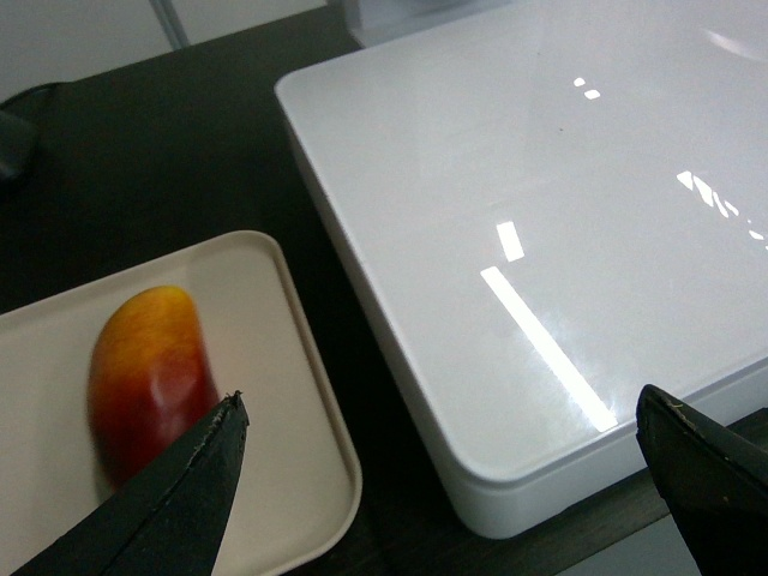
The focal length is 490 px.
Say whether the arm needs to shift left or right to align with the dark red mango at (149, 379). left
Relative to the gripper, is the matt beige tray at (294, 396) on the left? Yes
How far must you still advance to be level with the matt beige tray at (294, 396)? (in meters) Estimated 0.130m.
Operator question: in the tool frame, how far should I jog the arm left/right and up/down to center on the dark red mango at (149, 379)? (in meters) It's 0.126m left and 0.079m down.
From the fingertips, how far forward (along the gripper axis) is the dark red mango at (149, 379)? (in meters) Roughly 0.103m.
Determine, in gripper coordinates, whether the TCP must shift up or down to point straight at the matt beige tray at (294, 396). It's down in the gripper's frame.
